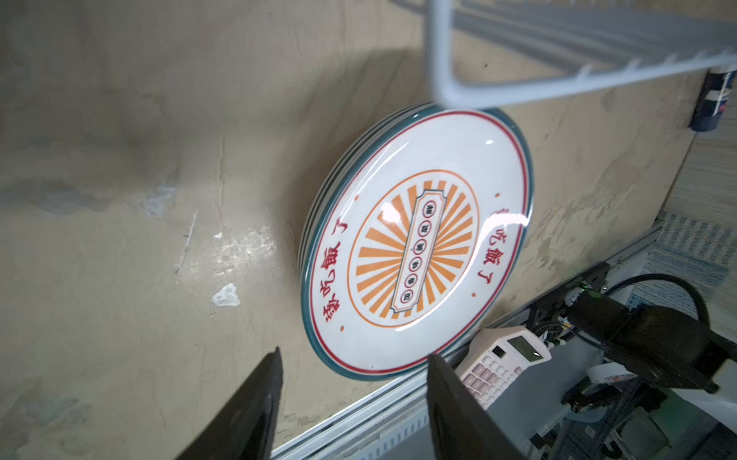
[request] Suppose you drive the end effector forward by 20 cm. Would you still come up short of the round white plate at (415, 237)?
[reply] No
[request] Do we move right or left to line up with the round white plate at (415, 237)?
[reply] Going by the photo, right.
